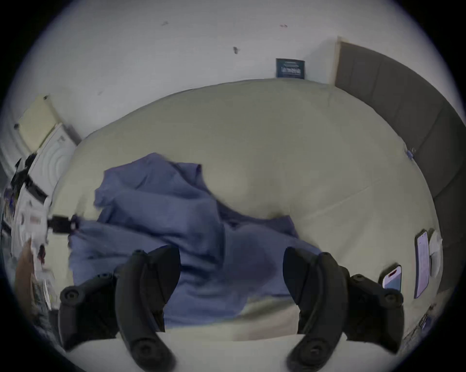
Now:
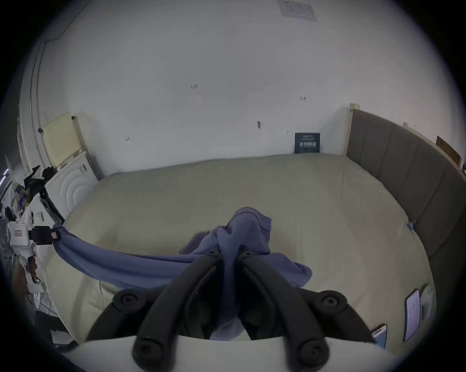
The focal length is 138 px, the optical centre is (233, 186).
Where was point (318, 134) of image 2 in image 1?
[302, 62]
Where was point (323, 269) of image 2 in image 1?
[313, 171]
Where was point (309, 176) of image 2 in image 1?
[291, 92]
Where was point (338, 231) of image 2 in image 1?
[327, 136]
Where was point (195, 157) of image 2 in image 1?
[169, 91]
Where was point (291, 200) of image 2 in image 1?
[269, 107]
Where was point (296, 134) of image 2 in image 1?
[277, 60]
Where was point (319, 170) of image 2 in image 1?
[302, 90]
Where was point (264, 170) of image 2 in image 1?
[240, 89]
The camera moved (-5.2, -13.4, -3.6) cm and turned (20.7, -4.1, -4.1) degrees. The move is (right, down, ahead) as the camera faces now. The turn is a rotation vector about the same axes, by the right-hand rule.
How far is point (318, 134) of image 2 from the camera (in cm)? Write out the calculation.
In image 1: (302, 62)
Lens distortion: too large to triangulate
Depth ≈ 72.7 cm
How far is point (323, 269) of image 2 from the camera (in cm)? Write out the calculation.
In image 1: (313, 171)
Lens distortion: too large to triangulate
Depth ≈ 24.2 cm
